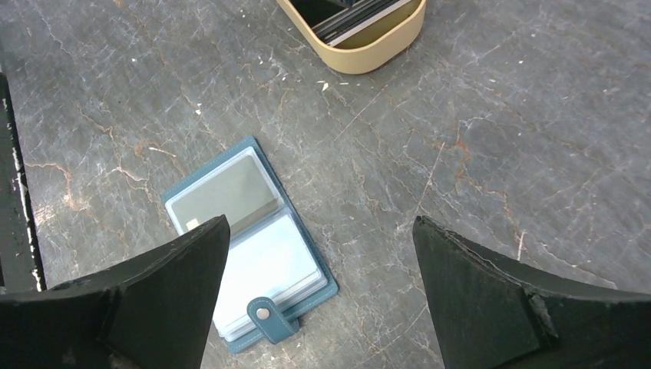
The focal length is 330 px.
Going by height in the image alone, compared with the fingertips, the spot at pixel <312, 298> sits lower.
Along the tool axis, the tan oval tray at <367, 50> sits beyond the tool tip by 6.4 inches.
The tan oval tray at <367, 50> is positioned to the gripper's right.
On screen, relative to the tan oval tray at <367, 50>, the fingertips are lower.
